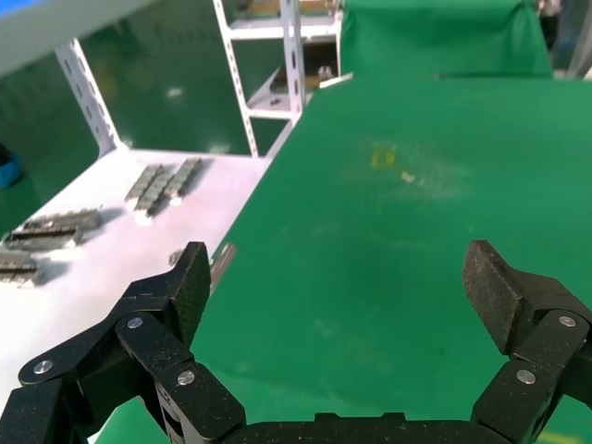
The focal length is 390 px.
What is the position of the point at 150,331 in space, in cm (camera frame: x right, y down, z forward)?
(-3.8, 2.8, 10.3)

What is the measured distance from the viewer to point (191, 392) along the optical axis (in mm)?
84

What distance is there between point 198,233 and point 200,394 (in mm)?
570

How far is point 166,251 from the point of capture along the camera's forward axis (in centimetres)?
61.8

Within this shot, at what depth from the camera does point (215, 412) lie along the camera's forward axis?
0.259ft

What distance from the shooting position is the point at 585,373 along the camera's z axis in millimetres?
100

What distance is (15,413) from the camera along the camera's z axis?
8.2cm

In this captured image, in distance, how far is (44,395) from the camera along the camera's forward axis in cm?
8.6

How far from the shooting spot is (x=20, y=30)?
0.28 meters

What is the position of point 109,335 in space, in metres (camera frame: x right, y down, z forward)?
(-0.049, 0.030, 0.106)

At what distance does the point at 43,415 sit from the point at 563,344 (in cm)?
11.5

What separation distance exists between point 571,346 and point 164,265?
0.57 metres

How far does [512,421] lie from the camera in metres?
0.07

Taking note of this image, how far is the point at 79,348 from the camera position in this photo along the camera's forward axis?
0.10m

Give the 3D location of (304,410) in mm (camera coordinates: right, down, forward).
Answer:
(8, 157, 332)
